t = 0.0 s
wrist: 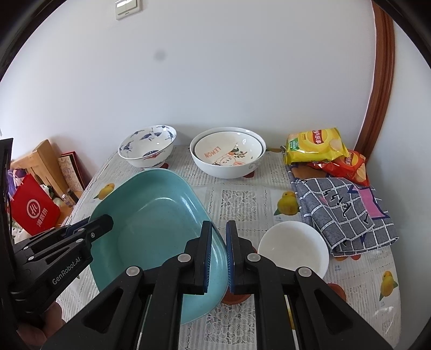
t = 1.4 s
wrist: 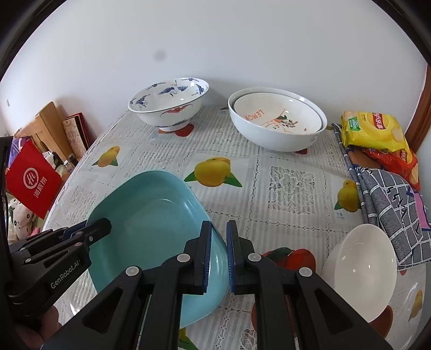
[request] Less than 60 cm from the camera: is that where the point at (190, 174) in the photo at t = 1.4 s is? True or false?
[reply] True
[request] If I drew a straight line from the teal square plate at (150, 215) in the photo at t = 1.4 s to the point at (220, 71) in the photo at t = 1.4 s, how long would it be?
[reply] About 37.2 cm
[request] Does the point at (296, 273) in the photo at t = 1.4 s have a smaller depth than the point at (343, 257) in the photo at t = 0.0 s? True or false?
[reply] True
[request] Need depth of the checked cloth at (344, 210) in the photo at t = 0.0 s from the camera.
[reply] About 29.5 cm
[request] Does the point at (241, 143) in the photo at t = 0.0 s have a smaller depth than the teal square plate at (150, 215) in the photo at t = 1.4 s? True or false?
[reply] False
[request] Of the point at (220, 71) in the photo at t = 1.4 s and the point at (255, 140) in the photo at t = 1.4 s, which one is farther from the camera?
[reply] The point at (220, 71) in the photo at t = 1.4 s
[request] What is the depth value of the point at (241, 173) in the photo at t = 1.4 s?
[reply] About 26.2 cm
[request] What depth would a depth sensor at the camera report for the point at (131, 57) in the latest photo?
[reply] About 32.6 cm
